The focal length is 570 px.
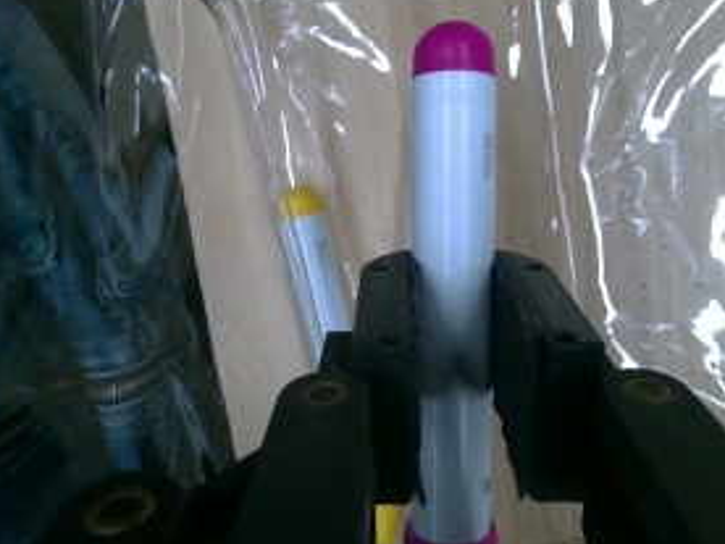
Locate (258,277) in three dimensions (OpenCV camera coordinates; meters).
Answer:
(-0.037, 0.002, 0.211)

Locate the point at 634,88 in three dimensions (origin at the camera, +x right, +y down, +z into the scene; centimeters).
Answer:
(9.1, -6.2, 18.3)

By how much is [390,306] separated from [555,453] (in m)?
0.031

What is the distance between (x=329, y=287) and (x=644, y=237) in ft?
0.365

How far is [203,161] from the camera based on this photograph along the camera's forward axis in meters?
0.205

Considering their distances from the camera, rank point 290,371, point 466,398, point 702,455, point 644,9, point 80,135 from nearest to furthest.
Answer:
point 702,455 → point 466,398 → point 644,9 → point 290,371 → point 80,135

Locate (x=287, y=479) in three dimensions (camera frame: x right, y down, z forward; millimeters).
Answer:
(-7, 21, 58)

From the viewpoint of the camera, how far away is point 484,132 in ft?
0.321

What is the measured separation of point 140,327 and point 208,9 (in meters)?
0.126

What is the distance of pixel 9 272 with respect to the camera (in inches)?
9.15

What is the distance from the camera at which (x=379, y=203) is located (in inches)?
7.91

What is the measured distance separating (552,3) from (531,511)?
18.4cm

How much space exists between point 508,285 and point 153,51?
164 mm

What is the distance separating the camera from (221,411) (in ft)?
0.764

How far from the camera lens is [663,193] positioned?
7.43 inches

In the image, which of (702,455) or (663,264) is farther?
(663,264)

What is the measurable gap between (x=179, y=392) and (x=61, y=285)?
6.4 centimetres

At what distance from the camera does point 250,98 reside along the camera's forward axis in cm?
19.8

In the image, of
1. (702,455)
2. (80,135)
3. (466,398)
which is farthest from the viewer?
(80,135)

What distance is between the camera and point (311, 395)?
7.3 cm

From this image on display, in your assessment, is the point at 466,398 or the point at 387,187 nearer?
the point at 466,398

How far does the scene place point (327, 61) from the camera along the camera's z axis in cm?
19.3

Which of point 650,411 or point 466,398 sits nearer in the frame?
point 650,411
